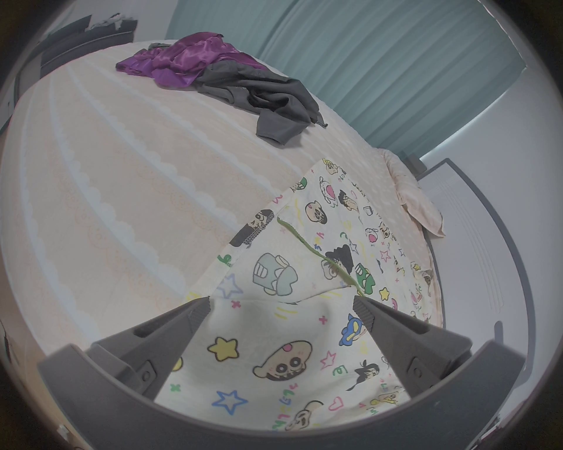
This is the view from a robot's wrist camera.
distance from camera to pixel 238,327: 9.9 centimetres
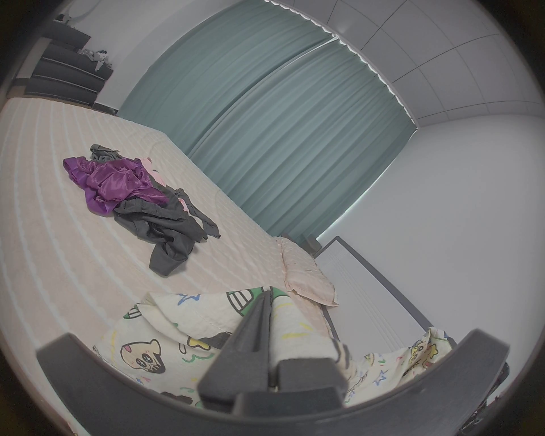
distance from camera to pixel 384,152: 146.8 centimetres
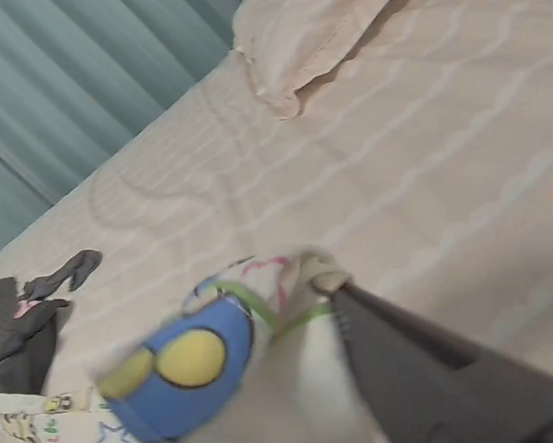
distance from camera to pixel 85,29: 112.3 centimetres
